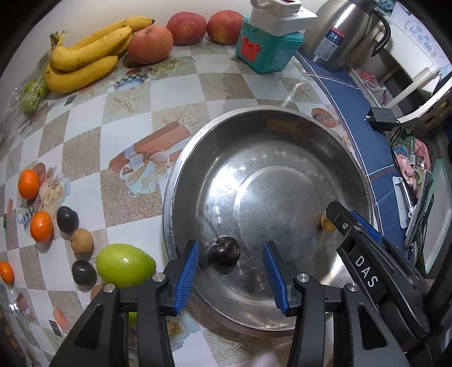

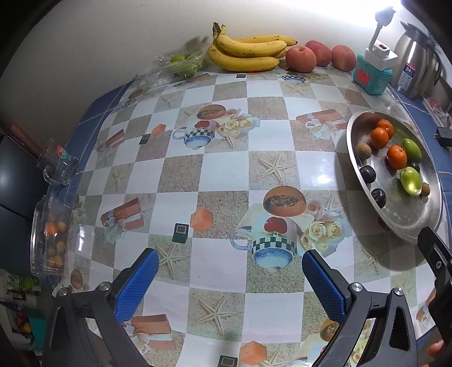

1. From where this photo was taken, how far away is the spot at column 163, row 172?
25 centimetres.
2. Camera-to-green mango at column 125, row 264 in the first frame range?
11 centimetres.
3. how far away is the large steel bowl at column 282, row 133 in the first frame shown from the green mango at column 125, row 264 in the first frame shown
20 centimetres.
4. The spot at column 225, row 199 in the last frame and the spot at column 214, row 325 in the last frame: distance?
16 centimetres.
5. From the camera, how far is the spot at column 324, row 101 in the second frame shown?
25 centimetres.
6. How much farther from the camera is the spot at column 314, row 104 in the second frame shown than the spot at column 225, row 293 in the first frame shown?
11 centimetres.
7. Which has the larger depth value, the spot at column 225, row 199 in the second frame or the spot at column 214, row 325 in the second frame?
The spot at column 225, row 199 in the second frame.
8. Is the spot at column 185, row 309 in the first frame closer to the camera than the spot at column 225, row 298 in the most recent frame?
Yes.
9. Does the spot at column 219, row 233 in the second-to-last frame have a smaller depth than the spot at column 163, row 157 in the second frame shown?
Yes.
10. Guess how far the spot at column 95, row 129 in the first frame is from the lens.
15 centimetres.
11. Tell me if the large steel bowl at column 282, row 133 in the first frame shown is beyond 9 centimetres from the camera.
Yes.
